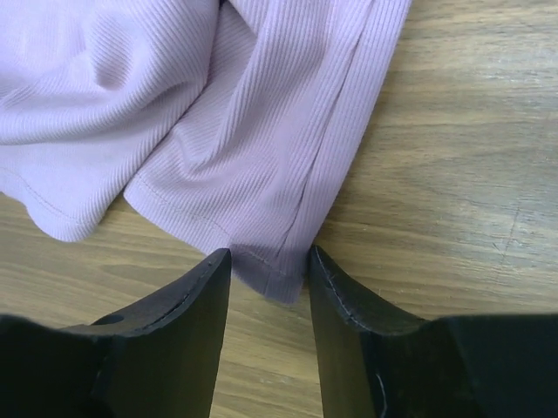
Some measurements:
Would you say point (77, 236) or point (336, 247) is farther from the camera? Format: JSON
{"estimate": "point (77, 236)"}
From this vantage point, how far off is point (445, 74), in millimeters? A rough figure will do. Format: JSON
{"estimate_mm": 115}
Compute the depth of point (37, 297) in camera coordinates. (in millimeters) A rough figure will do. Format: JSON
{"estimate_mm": 222}
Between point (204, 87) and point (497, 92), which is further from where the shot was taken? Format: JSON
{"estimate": "point (204, 87)"}
